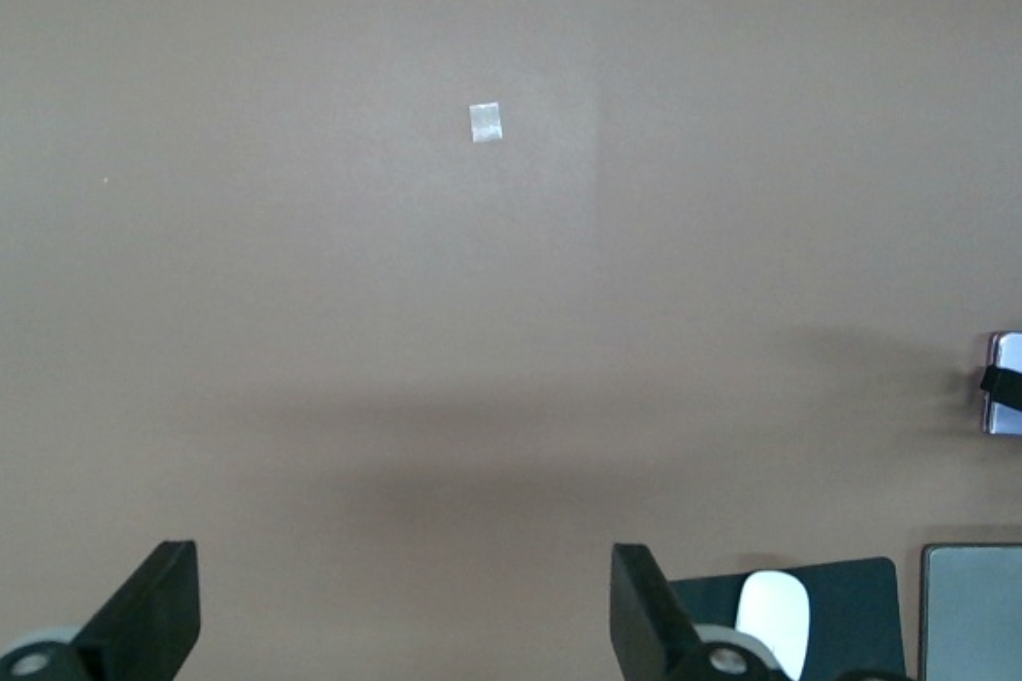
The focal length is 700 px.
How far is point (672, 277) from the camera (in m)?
0.581
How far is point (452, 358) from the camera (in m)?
0.595
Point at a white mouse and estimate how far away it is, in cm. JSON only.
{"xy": [775, 598], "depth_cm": 59.0}
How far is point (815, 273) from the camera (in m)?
0.576
